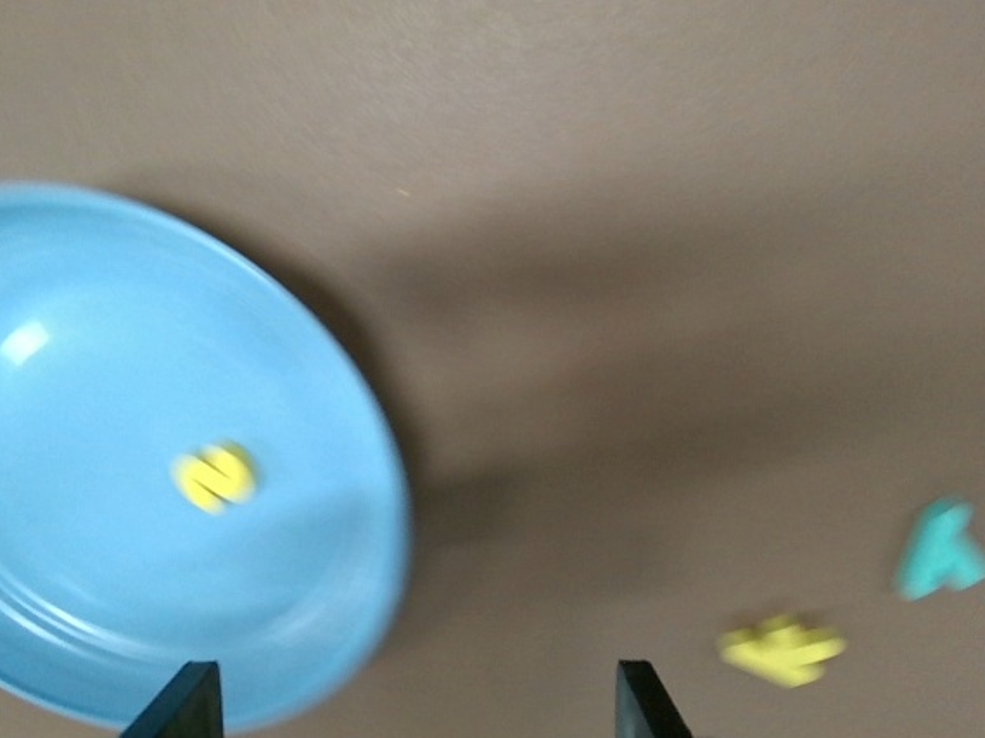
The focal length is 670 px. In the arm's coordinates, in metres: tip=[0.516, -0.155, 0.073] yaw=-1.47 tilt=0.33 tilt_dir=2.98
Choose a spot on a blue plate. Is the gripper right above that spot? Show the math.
Blue plate: pixel (156, 476)
Where the gripper would land: (452, 510)
Gap right in the picture ≈ -0.103 m
Gap up in the picture ≈ 0.015 m
Picture right, in the arm's axes = (cos(yaw), sin(yaw)) = (cos(-1.47), sin(-1.47)) = (0.101, -0.995)
Picture up, in the arm's axes = (-sin(yaw), cos(yaw)) = (0.995, 0.101)
Move = gap right × picture right + gap up × picture up = -0.103 × (0.101, -0.995) + 0.015 × (0.995, 0.101) = (0.005, 0.104) m
Target = tip + move = (0.516, -0.155) + (0.005, 0.104) = (0.521, -0.051) m
Distance to move = √(0.005² + 0.104²) = 0.104 m
Lined up (within 0.02 m)? 0.104 ≥ 0.02, so no
